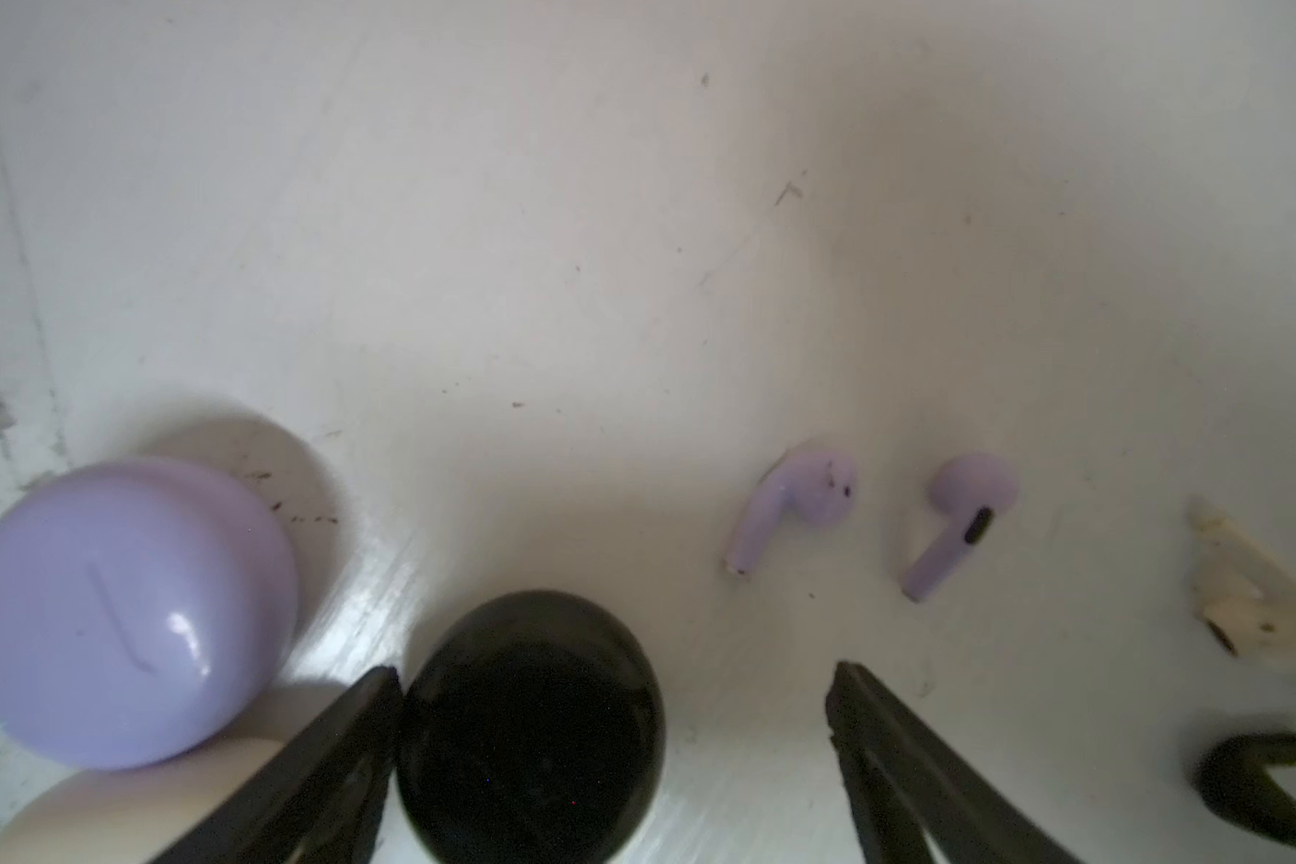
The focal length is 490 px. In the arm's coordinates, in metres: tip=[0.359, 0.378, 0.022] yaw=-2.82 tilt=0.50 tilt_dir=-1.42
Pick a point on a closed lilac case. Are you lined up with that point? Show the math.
Closed lilac case: at (125, 611)
Spot straight below the gripper: (612, 694)
Gap right in the picture ≈ -0.078 m
Gap up in the picture ≈ 0.021 m
Picture right, in the arm's axes = (cos(yaw), sin(yaw)) = (cos(-2.82), sin(-2.82)) = (-0.949, -0.316)
Picture up, in the arm's axes = (-sin(yaw), cos(yaw)) = (0.316, -0.949)
Move = gap right × picture right + gap up × picture up = -0.078 × (-0.949, -0.316) + 0.021 × (0.316, -0.949) = (0.081, 0.005) m
New position = tip + move = (0.359, 0.378) + (0.081, 0.005) = (0.440, 0.383) m
Distance to move = √(0.081² + 0.005²) = 0.081 m
Lined up (within 0.02 m)? 0.081 ≥ 0.02, so no
